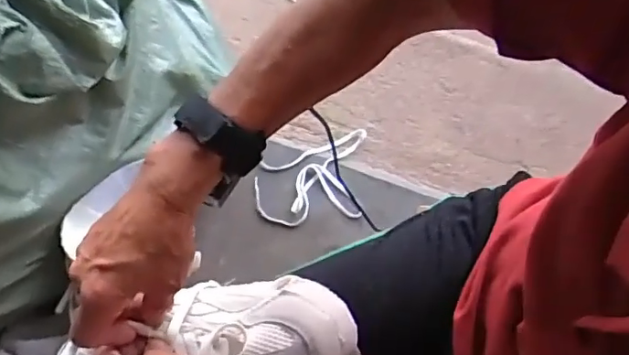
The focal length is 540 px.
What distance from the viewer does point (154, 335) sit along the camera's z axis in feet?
1.307

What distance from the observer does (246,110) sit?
34.2cm

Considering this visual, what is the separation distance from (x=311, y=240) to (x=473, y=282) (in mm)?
543

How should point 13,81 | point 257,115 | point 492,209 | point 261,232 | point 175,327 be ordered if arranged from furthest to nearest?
point 261,232 > point 13,81 > point 492,209 > point 175,327 > point 257,115

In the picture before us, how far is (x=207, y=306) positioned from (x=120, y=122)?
449 millimetres

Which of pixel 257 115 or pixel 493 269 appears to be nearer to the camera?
pixel 257 115

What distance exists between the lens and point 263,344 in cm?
41.3

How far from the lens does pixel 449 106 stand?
104.6 centimetres

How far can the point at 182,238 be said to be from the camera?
0.346 metres

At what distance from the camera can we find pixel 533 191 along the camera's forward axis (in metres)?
0.464

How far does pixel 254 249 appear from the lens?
37.95 inches

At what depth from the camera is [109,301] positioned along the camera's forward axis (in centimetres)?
33.7

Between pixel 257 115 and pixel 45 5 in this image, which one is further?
pixel 45 5

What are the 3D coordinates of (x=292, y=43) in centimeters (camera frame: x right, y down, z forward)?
(-1.4, -8.4, 33.8)

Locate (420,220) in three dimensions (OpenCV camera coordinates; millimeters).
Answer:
(101, 41, 516)

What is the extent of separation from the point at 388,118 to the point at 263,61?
730mm

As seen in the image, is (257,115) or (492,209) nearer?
(257,115)

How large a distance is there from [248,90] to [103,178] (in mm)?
559

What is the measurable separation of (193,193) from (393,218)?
2.262 feet

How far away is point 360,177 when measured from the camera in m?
1.010

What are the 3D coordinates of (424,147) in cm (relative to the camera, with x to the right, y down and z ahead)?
(21.1, -5.7, 103.7)

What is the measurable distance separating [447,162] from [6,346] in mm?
828

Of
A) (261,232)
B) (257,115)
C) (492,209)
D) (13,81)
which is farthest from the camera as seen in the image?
(261,232)
